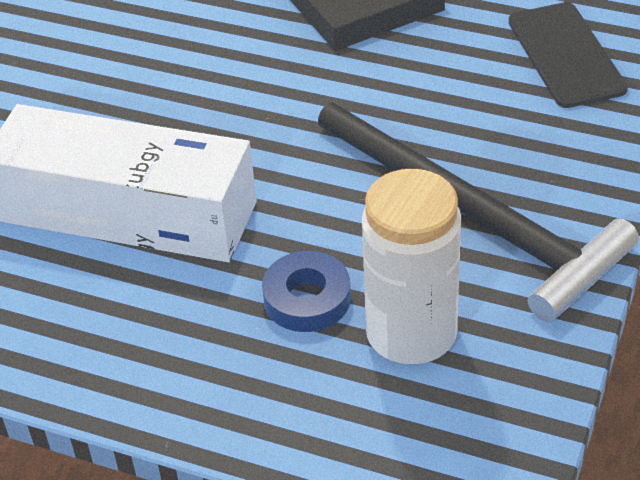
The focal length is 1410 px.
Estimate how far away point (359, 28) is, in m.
1.348
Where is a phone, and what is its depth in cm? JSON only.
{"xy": [567, 55], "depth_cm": 131.9}
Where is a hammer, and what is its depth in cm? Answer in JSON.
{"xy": [500, 218], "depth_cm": 115.6}
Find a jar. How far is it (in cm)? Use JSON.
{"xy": [411, 265], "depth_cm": 99.7}
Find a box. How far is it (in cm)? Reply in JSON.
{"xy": [125, 182], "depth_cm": 113.6}
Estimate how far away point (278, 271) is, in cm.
113.3
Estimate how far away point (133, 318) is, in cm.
113.1
